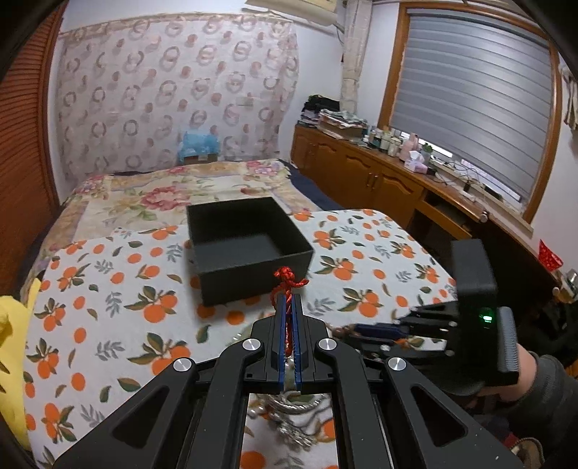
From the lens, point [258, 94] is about 171.6 cm away.
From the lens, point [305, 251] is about 26.2 cm away.
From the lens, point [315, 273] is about 30.0 cm away.
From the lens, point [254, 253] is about 30.9 cm away.
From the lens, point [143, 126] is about 141.3 cm away.
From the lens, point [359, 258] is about 34.1 cm away.
